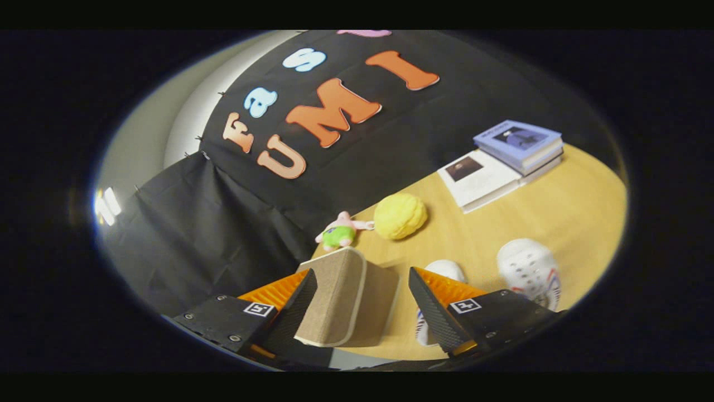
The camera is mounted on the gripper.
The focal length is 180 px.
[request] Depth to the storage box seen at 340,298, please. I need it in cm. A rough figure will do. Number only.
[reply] 24
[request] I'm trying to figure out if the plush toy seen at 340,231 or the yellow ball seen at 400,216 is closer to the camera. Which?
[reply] yellow ball
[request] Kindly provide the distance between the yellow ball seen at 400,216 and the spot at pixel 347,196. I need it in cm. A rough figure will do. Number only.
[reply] 60
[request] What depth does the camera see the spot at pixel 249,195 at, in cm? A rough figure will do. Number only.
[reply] 108
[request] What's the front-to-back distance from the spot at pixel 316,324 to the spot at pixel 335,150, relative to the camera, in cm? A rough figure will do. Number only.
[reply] 63
